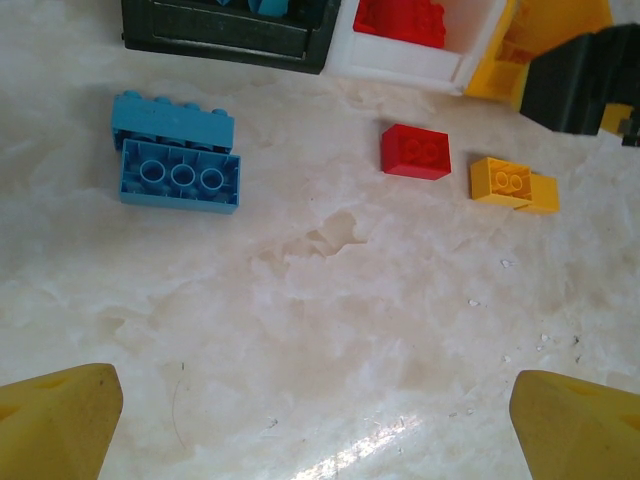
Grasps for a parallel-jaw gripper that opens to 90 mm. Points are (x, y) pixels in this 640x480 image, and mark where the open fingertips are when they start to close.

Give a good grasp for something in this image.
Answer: [[93, 150], [251, 173]]

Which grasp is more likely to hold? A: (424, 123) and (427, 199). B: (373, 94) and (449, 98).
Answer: A

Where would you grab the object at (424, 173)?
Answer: [[409, 115], [409, 202]]

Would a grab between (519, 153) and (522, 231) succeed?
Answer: Yes

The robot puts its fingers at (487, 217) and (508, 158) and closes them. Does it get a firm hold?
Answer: Yes

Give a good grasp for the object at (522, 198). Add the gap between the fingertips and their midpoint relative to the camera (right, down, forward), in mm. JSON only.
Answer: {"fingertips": [[506, 147], [506, 232]], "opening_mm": 80, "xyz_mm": [168, -48, 340]}

